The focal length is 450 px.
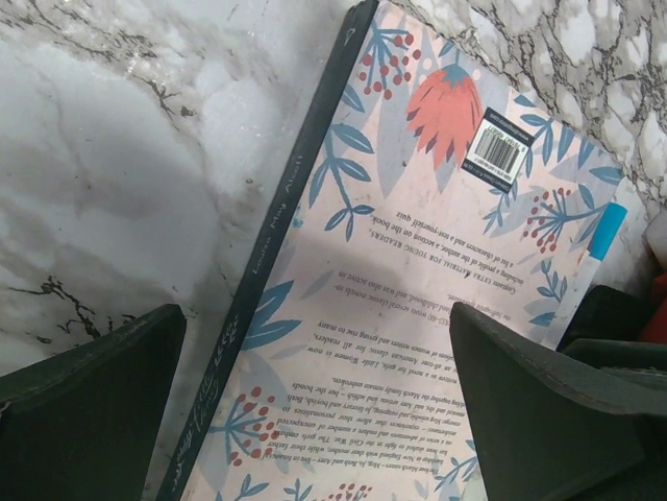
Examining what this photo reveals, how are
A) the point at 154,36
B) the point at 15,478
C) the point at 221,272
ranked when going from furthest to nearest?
the point at 221,272 → the point at 154,36 → the point at 15,478

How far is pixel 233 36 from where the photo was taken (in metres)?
0.139

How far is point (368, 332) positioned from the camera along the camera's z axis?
0.161m

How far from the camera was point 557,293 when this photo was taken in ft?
0.635

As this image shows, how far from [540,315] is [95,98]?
18.5cm

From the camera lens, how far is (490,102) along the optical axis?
15.7 centimetres

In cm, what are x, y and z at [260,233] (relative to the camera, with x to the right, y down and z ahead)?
(-2.6, -0.6, 15.8)

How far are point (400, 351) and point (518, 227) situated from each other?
6.7cm

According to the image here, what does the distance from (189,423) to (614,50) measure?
0.814ft

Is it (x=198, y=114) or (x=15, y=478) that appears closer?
(x=15, y=478)

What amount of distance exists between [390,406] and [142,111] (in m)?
0.135

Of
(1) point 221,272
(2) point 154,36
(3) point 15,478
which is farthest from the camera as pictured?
(1) point 221,272

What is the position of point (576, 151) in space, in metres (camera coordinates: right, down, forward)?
(0.096, -0.039, 0.177)

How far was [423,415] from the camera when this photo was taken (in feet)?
0.602

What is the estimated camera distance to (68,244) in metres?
0.134

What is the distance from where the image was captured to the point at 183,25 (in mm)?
132

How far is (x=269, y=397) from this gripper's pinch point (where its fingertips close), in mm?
33

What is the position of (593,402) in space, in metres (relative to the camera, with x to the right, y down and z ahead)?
(0.040, 0.024, 0.069)

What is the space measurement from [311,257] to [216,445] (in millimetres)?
69

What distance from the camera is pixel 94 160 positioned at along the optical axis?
0.131 metres

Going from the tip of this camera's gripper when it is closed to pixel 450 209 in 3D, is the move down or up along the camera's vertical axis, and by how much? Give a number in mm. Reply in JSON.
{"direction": "up", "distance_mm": 35}

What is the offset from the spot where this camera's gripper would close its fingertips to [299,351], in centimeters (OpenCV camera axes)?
(-0.5, 1.3, 0.2)

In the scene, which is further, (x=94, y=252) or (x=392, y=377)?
(x=392, y=377)

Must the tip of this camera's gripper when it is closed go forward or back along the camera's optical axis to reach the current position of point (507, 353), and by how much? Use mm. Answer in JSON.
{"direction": "back", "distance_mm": 49}

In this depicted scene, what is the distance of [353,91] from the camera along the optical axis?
13.7 cm

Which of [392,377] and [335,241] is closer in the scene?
[335,241]

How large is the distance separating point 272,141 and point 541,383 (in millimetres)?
110
